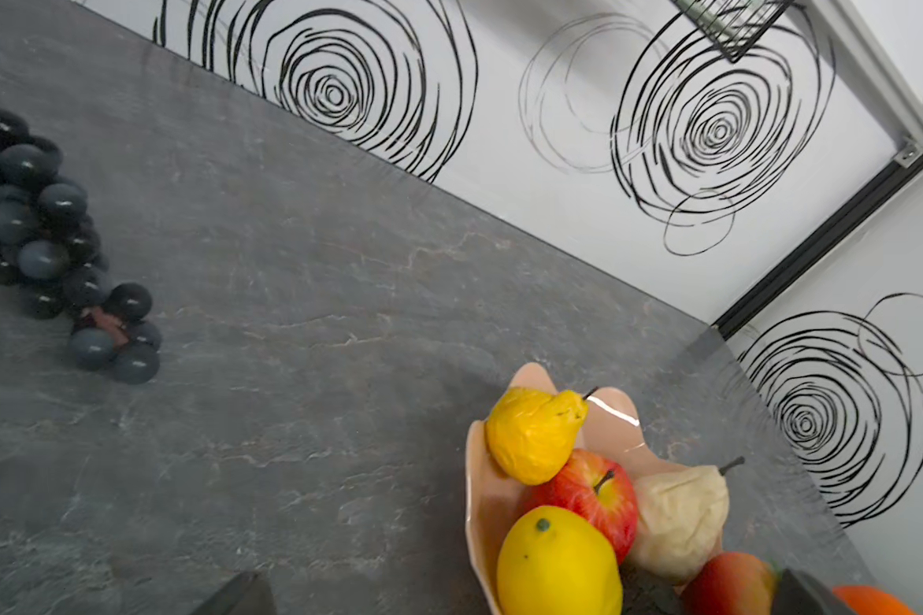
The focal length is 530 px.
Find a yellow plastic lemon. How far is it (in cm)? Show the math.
Position in the image: (558, 572)
Edge pixels: (496, 572), (621, 604)
Size in the image = √((621 - 496)² + (604 - 572)²) = 129 px
Real size ≈ 6.3 cm
Depth = focal length · real size / size in the image = 530 · 6.3 / 129 = 25.9 cm
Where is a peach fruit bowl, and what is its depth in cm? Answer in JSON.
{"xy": [611, 437], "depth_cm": 42.0}
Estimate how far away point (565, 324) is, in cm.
60.1
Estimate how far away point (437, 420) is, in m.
0.38
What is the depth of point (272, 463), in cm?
28.5
